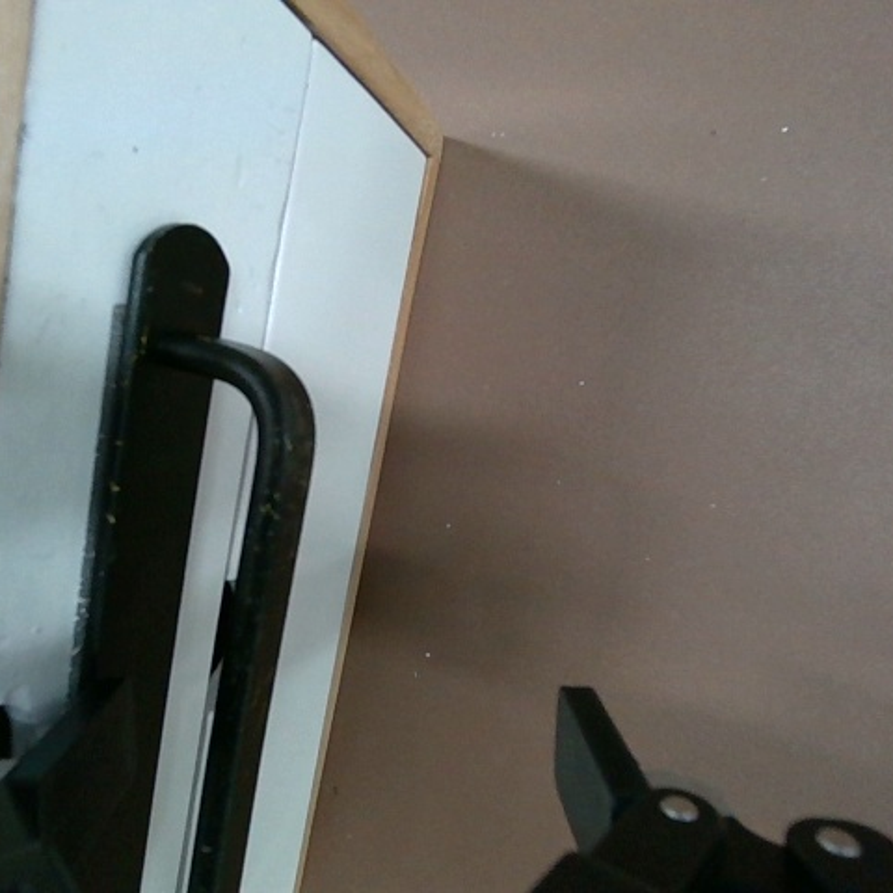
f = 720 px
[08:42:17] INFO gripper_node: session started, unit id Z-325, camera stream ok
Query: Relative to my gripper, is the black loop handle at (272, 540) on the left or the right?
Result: Left, no doubt.
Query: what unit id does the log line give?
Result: the log gives the unit id as Z-325.
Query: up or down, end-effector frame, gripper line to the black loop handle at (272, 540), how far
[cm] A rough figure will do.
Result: Looks like 5 cm up.
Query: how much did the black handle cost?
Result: i can't tell what the handle cost from a photo.
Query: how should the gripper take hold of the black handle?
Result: close the jaws around the bar
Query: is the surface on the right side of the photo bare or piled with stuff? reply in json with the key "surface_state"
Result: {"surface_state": "bare"}
